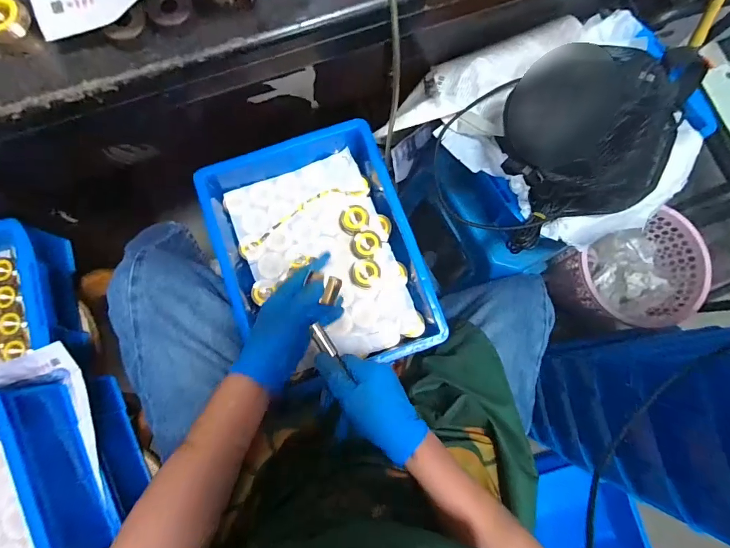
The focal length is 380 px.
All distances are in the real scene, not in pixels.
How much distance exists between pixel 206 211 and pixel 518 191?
439 millimetres

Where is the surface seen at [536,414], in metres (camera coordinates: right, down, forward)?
(0.381, 0.312, 0.849)

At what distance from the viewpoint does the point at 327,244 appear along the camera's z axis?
58.0 cm

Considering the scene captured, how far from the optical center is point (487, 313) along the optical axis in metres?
0.584

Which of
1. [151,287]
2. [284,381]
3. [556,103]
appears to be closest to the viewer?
[284,381]

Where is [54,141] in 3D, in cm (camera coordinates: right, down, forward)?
(-47.1, -20.2, 58.0)

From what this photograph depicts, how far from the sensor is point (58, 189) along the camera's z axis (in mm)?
612

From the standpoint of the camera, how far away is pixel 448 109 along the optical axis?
1.792 ft

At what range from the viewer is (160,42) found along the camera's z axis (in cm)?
34.9

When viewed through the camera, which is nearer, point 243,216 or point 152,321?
point 152,321

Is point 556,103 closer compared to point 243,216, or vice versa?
point 556,103

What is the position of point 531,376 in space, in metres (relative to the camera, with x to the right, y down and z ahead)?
(0.235, 0.145, 0.540)

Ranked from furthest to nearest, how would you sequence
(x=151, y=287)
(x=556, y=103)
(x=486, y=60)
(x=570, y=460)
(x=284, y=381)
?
(x=570, y=460), (x=486, y=60), (x=556, y=103), (x=151, y=287), (x=284, y=381)

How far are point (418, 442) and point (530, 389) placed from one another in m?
0.246

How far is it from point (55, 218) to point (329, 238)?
45.4cm

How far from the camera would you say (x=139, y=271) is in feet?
1.437

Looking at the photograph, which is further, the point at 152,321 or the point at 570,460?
the point at 570,460

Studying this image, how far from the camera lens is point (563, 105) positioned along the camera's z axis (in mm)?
507

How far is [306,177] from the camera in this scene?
599 millimetres

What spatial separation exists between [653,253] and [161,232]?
108.3 centimetres

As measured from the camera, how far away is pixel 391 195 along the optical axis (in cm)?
53.3

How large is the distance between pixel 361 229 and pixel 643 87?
387 millimetres

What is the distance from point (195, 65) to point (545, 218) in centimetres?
46.0
